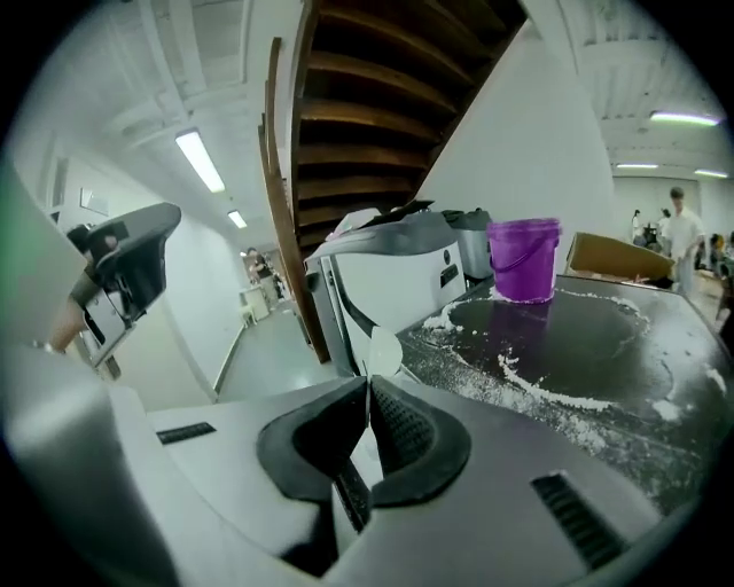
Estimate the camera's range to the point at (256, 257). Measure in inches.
The camera is 161.4 in from the point at (256, 257).

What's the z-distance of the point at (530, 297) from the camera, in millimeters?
Looks like 277 mm.

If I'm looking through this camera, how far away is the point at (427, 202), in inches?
About 23.3 in from the camera.

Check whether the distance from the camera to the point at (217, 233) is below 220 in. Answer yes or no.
yes

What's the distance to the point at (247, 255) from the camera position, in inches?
It's roughly 158.5 in from the lens.

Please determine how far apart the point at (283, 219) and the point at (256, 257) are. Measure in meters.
3.631 m

